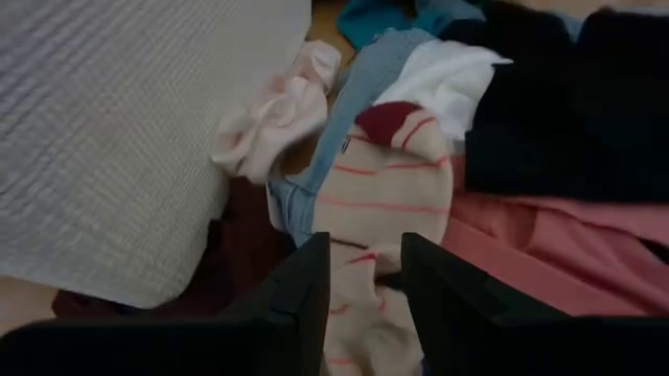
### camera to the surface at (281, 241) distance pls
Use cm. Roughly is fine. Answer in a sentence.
Measured from the camera, the surface at (281, 241) is 22 centimetres away.

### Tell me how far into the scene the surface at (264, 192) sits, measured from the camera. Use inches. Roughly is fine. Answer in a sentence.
The surface at (264, 192) is at a depth of 9 inches.

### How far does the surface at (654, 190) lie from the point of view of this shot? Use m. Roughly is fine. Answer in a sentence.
The camera sees the surface at (654, 190) at a depth of 0.12 metres.

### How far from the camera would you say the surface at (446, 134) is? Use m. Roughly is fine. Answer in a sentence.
From the lens, the surface at (446, 134) is about 0.17 metres away.

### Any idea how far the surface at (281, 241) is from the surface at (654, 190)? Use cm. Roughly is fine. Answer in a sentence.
As the crow flies, the surface at (281, 241) to the surface at (654, 190) is 18 centimetres.

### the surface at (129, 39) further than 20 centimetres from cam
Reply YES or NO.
NO

